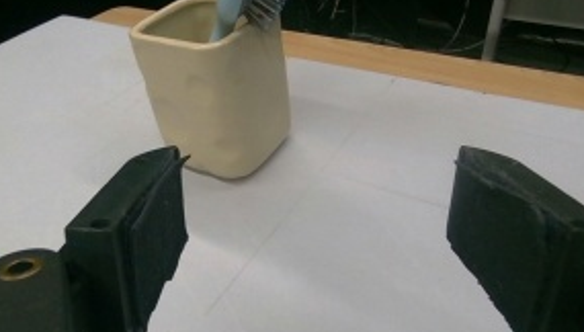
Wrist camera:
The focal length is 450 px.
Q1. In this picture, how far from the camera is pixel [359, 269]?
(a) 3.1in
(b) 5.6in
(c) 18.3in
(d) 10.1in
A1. (d)

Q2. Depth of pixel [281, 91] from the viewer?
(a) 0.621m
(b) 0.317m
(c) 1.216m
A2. (b)

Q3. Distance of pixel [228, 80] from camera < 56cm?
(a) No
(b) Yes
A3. (b)

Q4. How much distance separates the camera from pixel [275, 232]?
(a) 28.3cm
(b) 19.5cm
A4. (a)

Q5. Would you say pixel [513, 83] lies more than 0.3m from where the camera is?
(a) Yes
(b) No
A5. (a)

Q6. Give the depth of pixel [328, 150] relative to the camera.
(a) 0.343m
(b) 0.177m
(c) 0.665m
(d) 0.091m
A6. (a)

